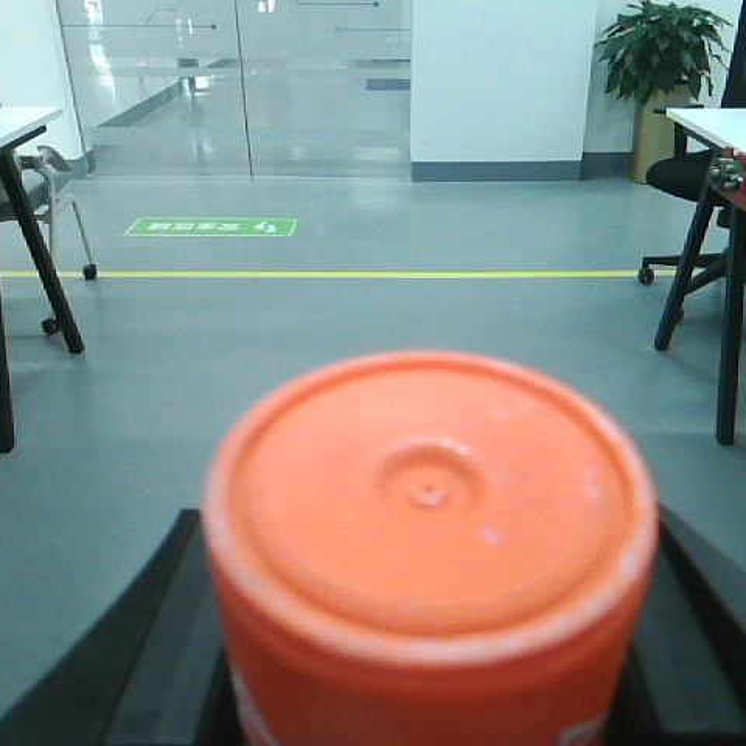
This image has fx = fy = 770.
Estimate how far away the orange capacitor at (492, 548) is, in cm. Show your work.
Physical span: about 4.4 cm
Endpoints: (207, 548), (656, 548)
Span in pixels = 656 - 207 = 449 px
Depth = focal length * physical span / span in pixels = 770 * 4.4 / 449 = 7.5 cm
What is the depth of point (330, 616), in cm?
6.8
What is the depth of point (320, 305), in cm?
278.9
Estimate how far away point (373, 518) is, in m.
0.076
